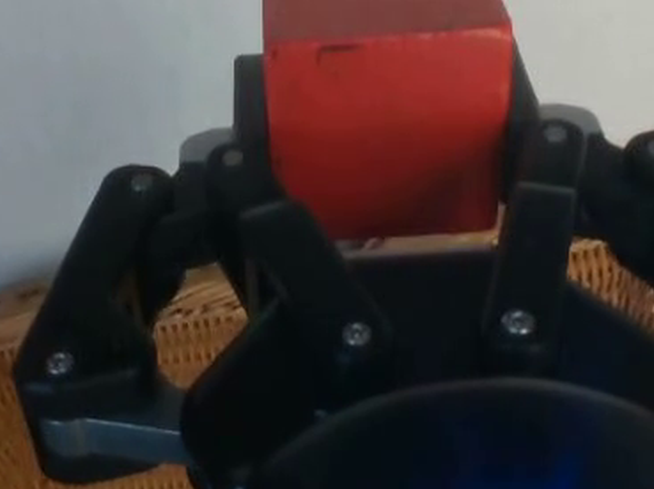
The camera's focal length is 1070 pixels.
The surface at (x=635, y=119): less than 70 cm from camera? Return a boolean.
true

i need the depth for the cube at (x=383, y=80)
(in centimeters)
approximately 18.2 cm

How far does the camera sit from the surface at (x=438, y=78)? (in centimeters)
approximately 18.2 cm

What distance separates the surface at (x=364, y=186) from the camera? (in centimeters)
approximately 19.5 cm

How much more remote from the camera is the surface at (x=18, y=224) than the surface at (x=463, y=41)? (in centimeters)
approximately 31.9 cm

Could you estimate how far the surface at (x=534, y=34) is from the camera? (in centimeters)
approximately 48.1 cm

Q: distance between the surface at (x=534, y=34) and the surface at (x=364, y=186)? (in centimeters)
approximately 30.9 cm

